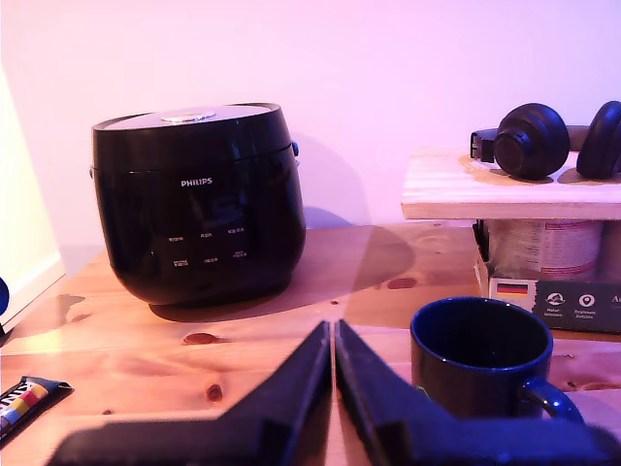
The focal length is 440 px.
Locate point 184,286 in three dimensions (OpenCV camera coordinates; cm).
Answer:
(-14.8, 4.9, 47.4)

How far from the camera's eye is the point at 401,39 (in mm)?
642

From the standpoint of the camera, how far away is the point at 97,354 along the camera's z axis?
0.463m

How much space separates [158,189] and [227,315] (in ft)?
0.526

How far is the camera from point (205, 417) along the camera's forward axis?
35.5 cm

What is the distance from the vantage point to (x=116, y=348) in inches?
18.53

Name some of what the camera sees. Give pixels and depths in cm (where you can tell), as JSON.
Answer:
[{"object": "table", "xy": [147, 340], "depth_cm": 47.7}, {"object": "blue coffee cup", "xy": [482, 356]}]

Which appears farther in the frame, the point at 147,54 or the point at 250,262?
the point at 147,54

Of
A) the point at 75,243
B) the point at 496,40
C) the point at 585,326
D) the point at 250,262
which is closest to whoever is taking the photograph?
the point at 585,326

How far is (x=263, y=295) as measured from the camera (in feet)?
1.741

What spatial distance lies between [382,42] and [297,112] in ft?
0.537

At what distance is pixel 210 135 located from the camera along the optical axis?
42.6 cm

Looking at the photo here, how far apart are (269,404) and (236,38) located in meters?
0.684

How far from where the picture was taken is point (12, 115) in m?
0.719

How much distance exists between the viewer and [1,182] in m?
0.694

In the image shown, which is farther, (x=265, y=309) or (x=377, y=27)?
(x=377, y=27)

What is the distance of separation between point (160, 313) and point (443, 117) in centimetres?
49.6

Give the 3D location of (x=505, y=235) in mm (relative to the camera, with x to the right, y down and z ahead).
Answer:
(174, -6, 419)
